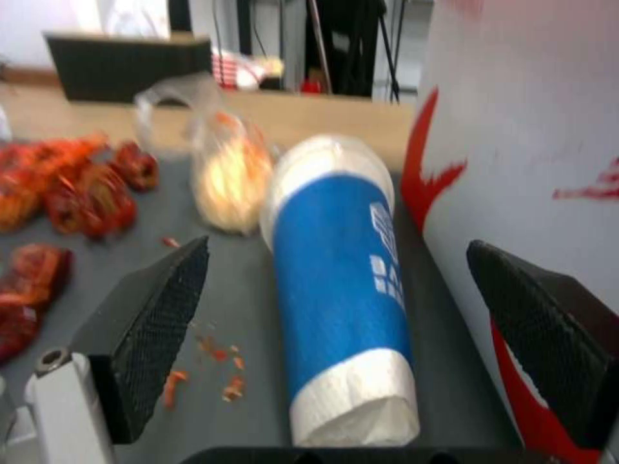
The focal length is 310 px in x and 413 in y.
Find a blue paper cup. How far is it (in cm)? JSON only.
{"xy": [342, 284], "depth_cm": 14.9}
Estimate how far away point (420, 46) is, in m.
2.26
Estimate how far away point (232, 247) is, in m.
0.27
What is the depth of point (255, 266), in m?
0.25
